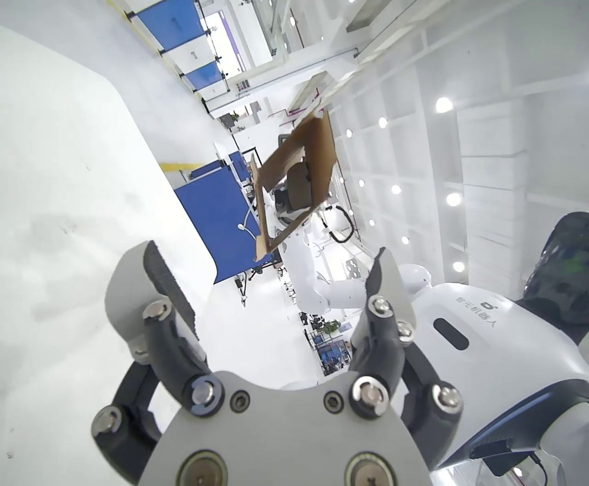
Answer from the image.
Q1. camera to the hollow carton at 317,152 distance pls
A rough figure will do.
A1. 0.22 meters.

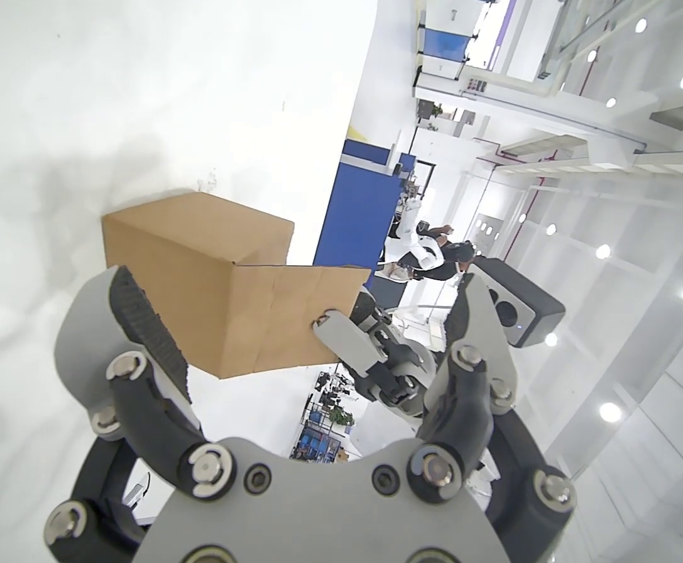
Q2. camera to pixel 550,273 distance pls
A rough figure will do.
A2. 5.97 meters.

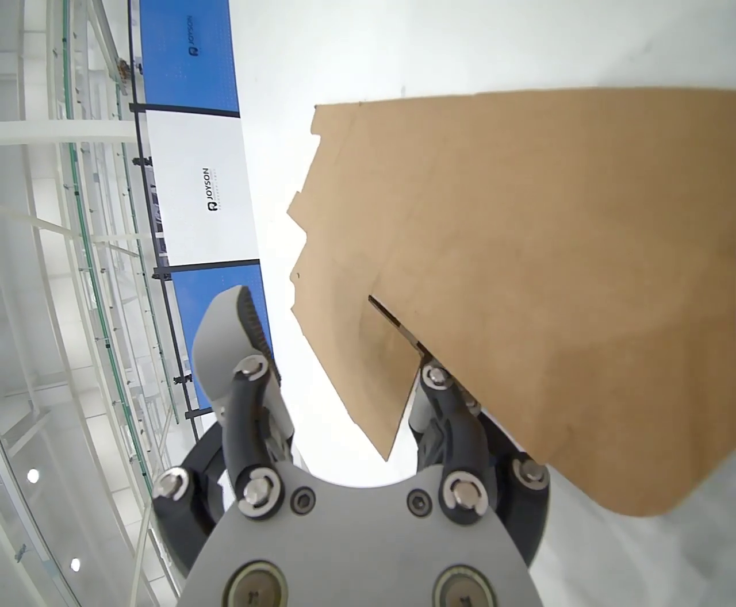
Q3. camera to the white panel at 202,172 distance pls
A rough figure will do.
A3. 2.46 meters.

